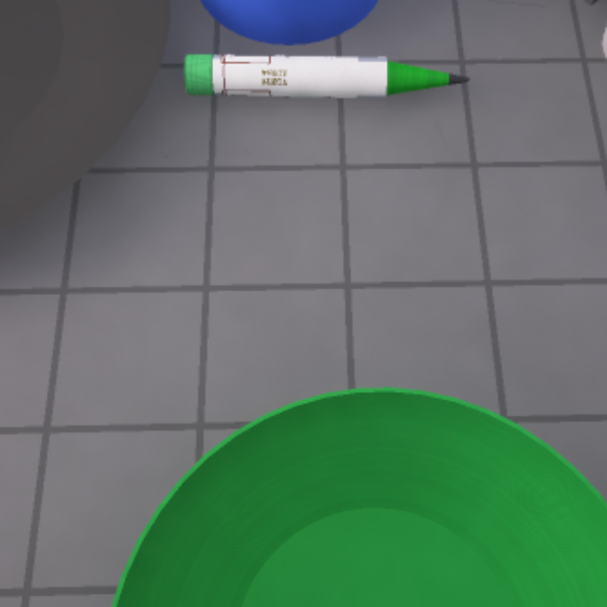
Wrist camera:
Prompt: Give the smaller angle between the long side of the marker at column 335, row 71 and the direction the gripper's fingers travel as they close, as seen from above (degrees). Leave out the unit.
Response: 2

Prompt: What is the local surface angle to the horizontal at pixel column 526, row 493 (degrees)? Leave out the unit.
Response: 56

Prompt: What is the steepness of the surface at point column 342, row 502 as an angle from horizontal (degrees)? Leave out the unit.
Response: 45

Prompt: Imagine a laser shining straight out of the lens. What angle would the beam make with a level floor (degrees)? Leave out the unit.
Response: 66

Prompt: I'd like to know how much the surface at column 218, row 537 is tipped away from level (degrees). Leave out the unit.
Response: 52

